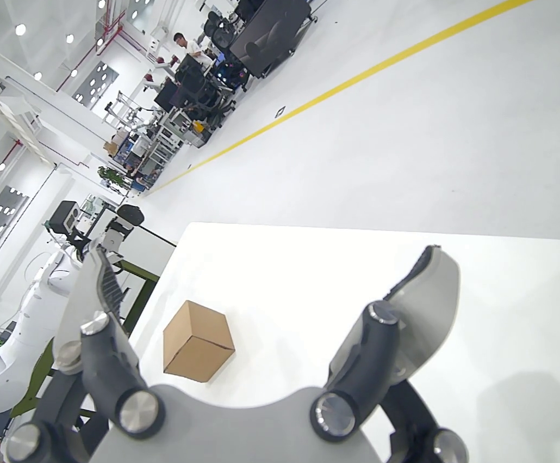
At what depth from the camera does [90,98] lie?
5.095 metres

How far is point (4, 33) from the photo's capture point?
10.840ft

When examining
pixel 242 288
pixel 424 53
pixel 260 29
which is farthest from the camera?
pixel 260 29

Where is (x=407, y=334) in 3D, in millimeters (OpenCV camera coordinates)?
(37, 29, 77)

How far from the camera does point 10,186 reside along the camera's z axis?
461.0 cm

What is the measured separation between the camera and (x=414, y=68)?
4.800 ft

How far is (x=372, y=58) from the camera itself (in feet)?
6.065

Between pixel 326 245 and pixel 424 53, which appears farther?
pixel 424 53

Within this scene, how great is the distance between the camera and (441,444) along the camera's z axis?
0.066 m

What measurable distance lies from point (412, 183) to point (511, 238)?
3.204 ft

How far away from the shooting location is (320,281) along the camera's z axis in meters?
0.347

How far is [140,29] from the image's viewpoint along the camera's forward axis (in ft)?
18.094

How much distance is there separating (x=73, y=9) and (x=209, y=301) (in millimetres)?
7157

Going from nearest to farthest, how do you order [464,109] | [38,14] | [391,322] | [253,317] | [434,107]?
[391,322], [253,317], [464,109], [434,107], [38,14]

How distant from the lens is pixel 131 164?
4.502m

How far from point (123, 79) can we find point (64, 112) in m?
1.868

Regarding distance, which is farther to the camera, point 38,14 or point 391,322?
point 38,14

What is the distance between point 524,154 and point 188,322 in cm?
110.0

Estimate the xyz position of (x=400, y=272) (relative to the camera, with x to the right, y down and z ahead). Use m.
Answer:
(0.124, 0.041, 0.277)

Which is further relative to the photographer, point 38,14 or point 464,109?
point 38,14

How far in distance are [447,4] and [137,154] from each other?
15.300 ft

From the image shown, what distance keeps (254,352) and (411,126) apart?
4.289 ft

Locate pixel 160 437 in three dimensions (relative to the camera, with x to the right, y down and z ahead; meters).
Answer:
(-0.024, 0.042, 0.048)
